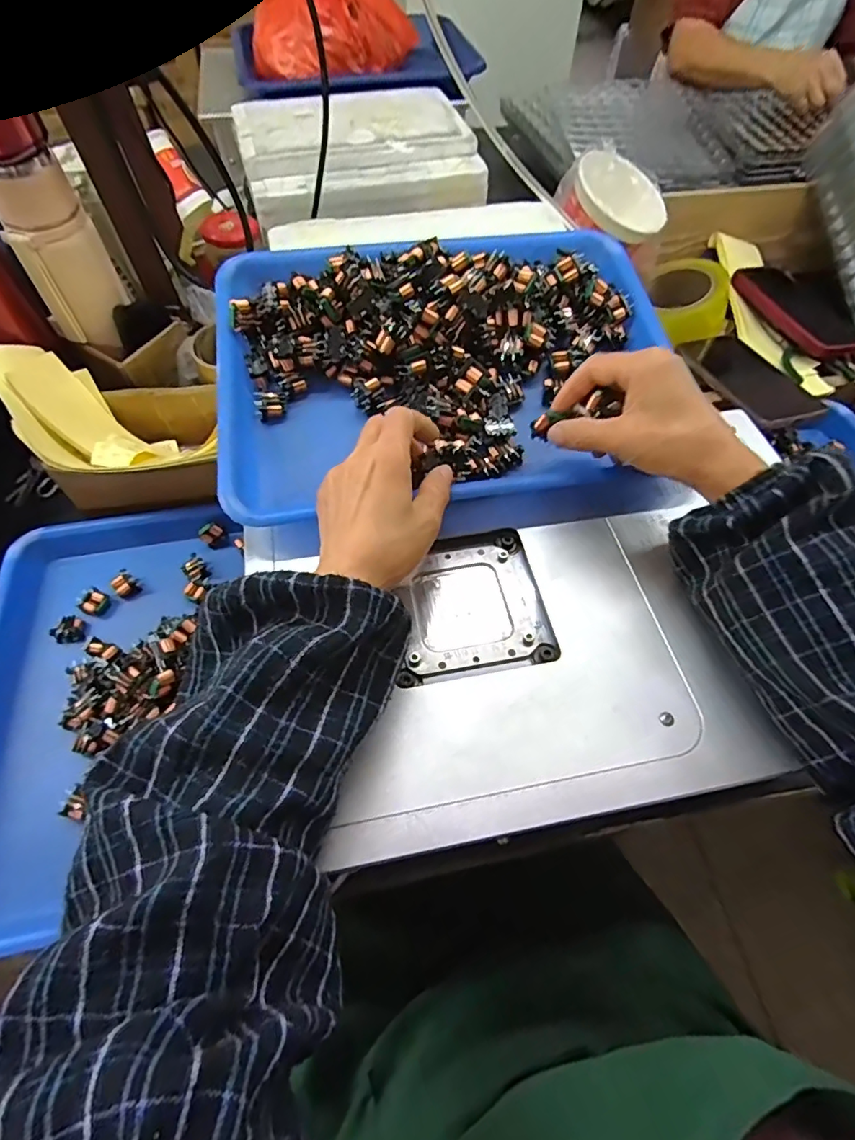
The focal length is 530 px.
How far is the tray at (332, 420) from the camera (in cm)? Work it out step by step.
Opposite edges: (216, 372), (669, 343)
True size ≈ 33.3 cm
Size in the image = sqrt((669 - 216)^2 + (372 - 343)^2) = 454 px
Distance = focal length * true size / size in the image = 530 * 33.3 / 454 = 38.9 cm
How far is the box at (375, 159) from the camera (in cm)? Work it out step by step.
Opposite edges: (243, 168), (477, 141)
True size ≈ 29.7 cm
Size in the image = sqrt((477 - 243)^2 + (168 - 141)^2) = 236 px
Distance = focal length * true size / size in the image = 530 * 29.7 / 236 = 66.7 cm
